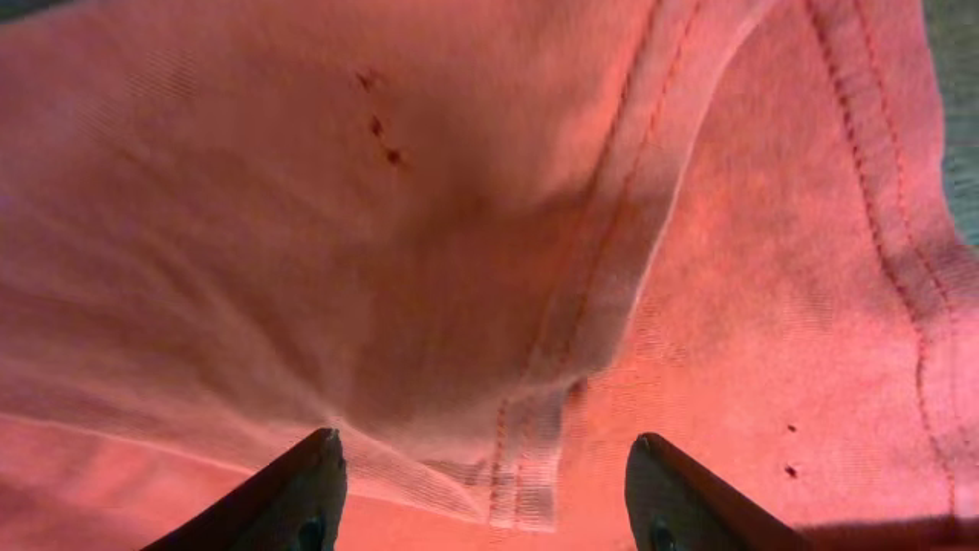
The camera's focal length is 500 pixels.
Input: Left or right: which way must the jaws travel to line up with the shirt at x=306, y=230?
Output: left
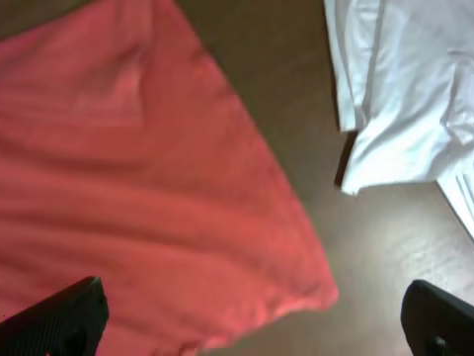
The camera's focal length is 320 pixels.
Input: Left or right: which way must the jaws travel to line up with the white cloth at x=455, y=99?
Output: right
